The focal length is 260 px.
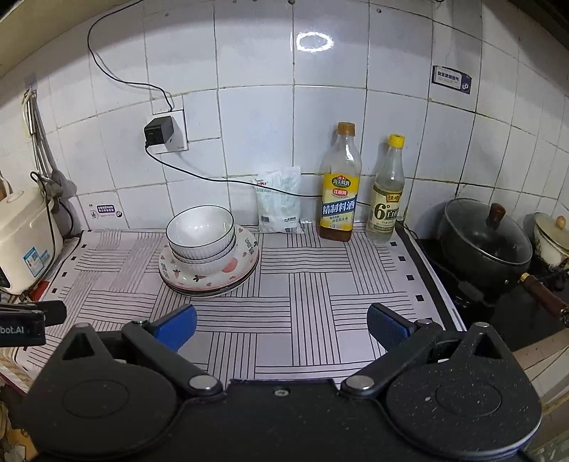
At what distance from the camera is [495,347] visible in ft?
0.202

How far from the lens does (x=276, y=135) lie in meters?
0.517

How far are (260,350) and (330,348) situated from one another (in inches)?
4.26

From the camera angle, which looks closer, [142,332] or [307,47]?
[142,332]

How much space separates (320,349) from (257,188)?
348 millimetres

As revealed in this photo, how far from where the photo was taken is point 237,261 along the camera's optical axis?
50.5cm

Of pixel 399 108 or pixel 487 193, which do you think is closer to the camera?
pixel 399 108

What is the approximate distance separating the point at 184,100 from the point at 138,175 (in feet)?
0.704

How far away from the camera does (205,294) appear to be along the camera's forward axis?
1.396ft

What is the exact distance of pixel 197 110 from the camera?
472mm

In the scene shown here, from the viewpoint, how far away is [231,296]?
0.468m

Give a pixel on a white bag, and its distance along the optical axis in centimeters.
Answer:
[281,201], 55.7 centimeters

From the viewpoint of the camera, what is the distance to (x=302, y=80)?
1.450ft

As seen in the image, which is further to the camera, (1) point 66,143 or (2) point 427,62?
(1) point 66,143

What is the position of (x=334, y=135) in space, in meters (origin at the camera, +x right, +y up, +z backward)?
(0.113, 0.234, -0.517)

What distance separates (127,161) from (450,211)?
76.1cm

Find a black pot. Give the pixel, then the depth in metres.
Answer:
[485,243], 0.514 metres

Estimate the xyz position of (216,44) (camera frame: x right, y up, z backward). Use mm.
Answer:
(-123, 387, -385)

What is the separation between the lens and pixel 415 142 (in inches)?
20.37
